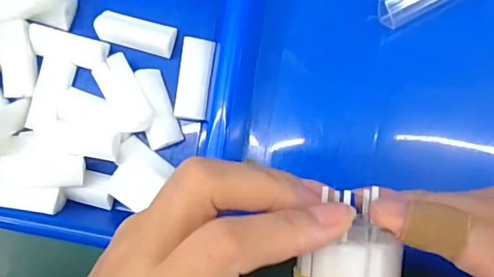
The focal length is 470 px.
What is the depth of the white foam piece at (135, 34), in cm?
28.3
